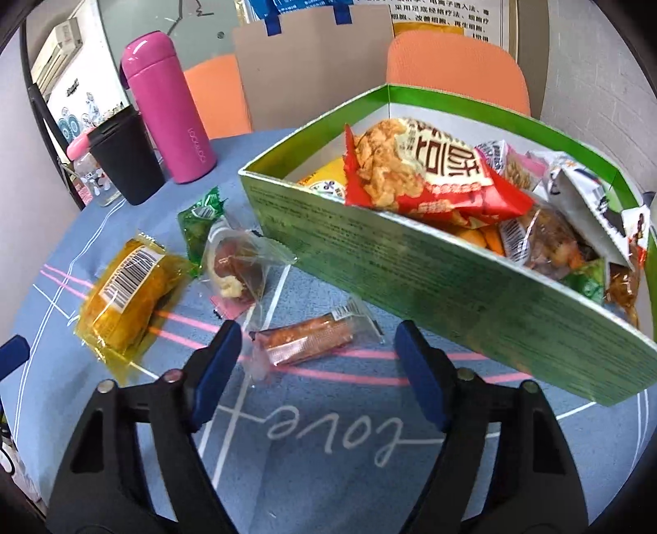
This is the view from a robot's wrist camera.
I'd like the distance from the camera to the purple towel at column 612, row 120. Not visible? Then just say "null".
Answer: null
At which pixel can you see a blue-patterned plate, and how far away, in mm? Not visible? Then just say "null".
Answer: null
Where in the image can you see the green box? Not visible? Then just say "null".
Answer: column 431, row 279
